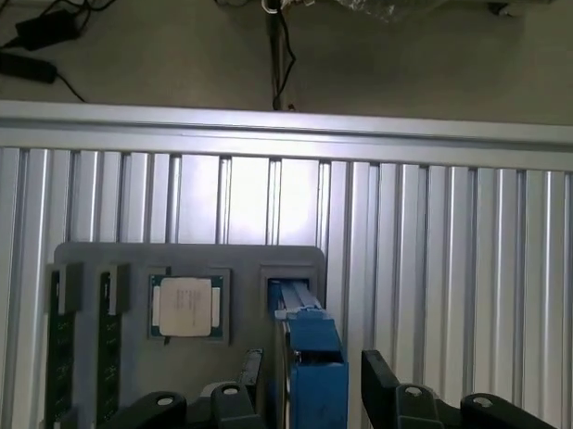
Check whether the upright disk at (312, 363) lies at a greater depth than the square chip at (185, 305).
no
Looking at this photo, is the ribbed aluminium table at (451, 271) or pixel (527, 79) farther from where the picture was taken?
That's pixel (527, 79).
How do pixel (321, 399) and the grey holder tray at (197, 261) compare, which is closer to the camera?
It looks like pixel (321, 399) is nearer.
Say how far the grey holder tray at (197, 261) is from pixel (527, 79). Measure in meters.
They're about 1.321 meters apart.
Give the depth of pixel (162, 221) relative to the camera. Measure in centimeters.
It's 28.6 centimeters away.
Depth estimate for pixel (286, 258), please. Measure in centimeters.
Close to 27.9 centimeters.
